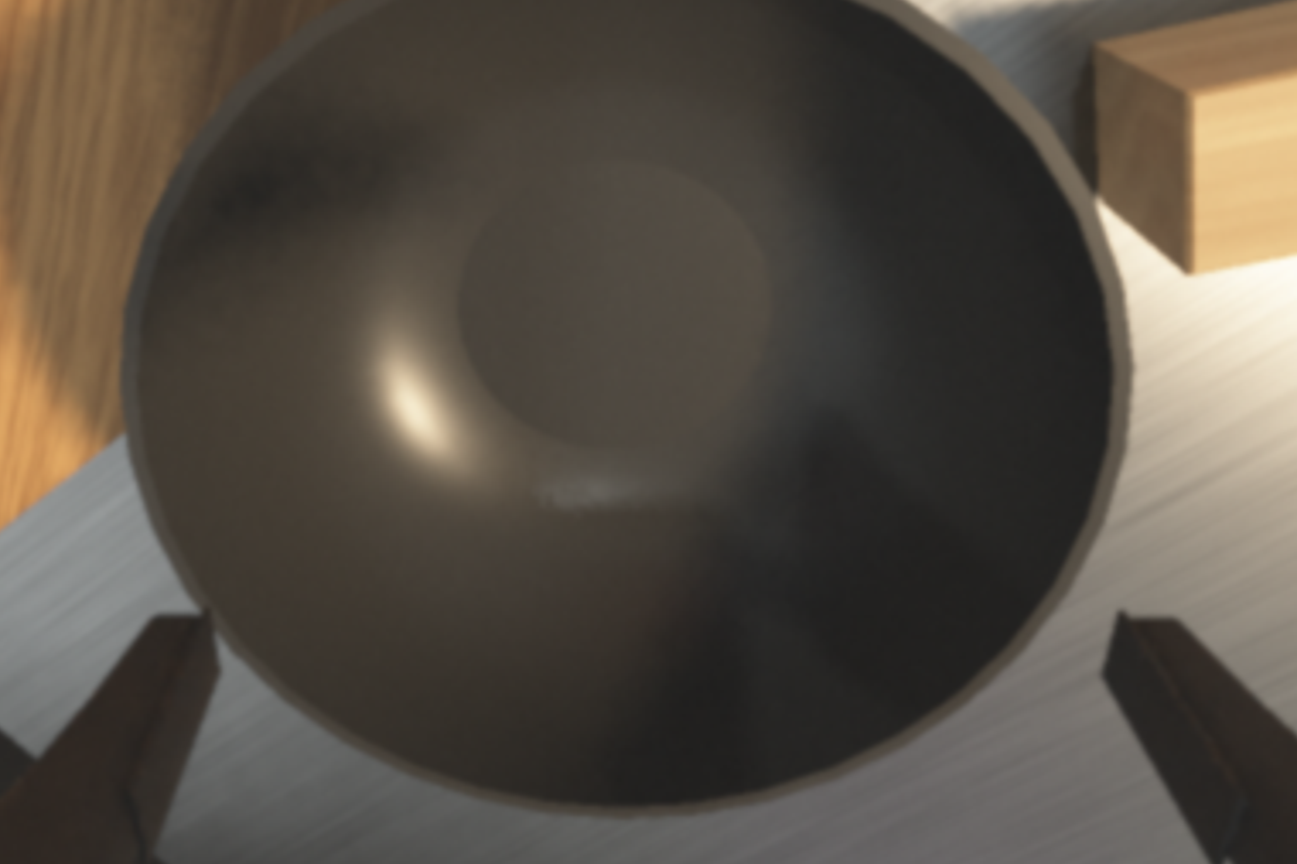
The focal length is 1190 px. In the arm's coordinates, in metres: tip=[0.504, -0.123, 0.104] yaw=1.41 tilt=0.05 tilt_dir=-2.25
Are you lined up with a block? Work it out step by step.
Block: pixel (1261, 131)
Going straight down, the gripper lands at: (639, 240)
Gap right in the image ~ 0.098 m
Gap up in the image ~ 0.033 m
Image right, in the arm's axes = (cos(yaw), sin(yaw)) = (cos(1.41), sin(1.41)) = (0.160, 0.987)
Image up, in the arm's axes = (-sin(yaw), cos(yaw)) = (-0.987, 0.160)
Move = gap right * image right + gap up * image up = 0.098 * (0.160, 0.987) + 0.033 * (-0.987, 0.160) = (-0.017, 0.102) m
New position = tip + move = (0.504, -0.123) + (-0.017, 0.102) = (0.487, -0.021) m
Length of the move = sqrt((-0.017)**2 + 0.102**2) = 0.103 m
Lined up (within 0.02 m)? 0.103 >= 0.02, so no
